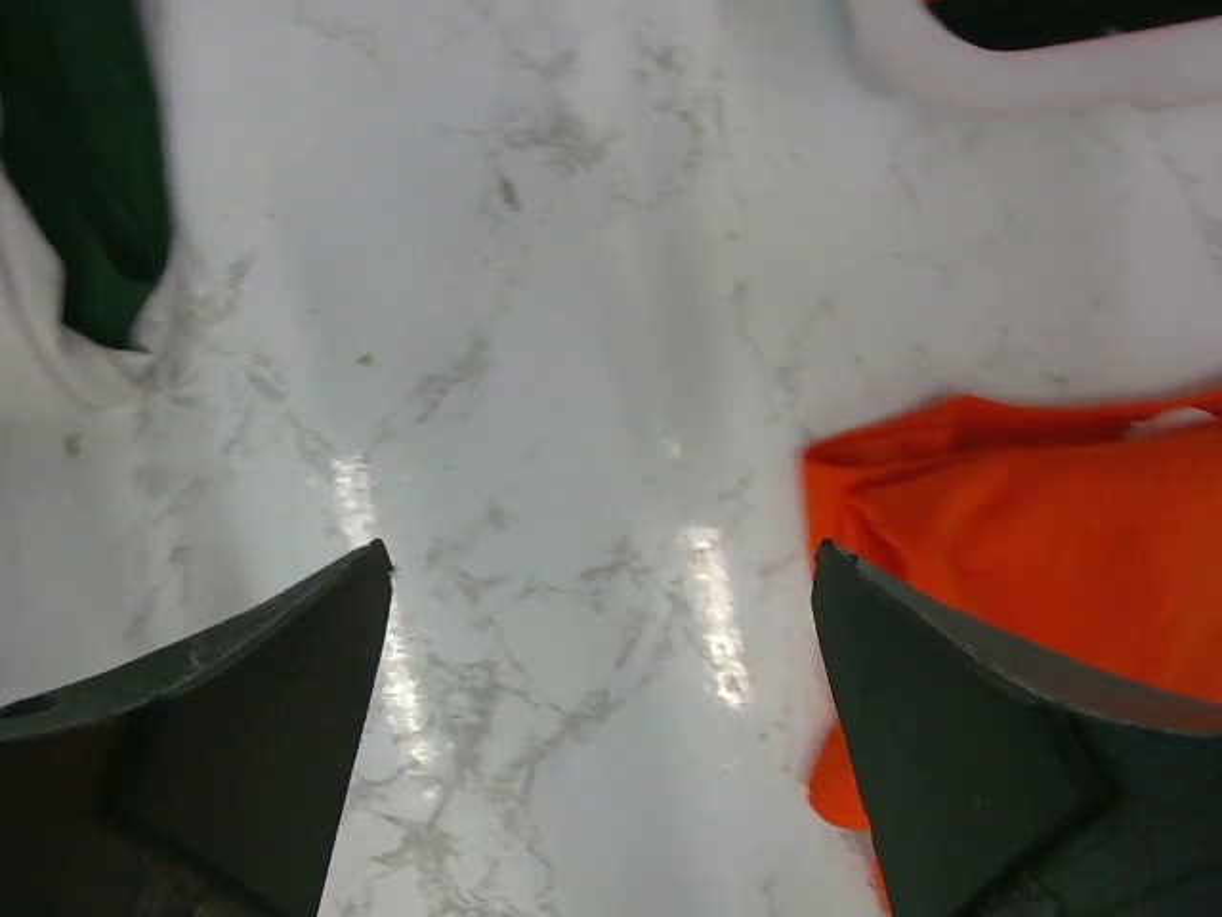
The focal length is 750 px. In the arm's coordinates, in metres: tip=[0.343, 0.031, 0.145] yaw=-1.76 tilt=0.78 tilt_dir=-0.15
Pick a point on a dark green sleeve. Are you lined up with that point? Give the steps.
Dark green sleeve: pixel (79, 94)
Spot straight below the gripper: (615, 486)
Offset right in the image ≈ -0.187 m
Offset up in the image ≈ 0.139 m
Image right, in the arm's axes = (cos(yaw), sin(yaw)) = (cos(-1.76), sin(-1.76)) = (-0.188, -0.982)
Image up, in the arm's axes = (-sin(yaw), cos(yaw)) = (0.982, -0.188)
Move = offset right × image right + offset up × image up = -0.187 × (-0.188, -0.982) + 0.139 × (0.982, -0.188) = (0.172, 0.158) m
Target = tip + move = (0.343, 0.031) + (0.172, 0.158) = (0.515, 0.189) m
Distance to move = √(0.172² + 0.158²) = 0.234 m
Lined up (within 0.02 m)? 0.234 ≥ 0.02, so no
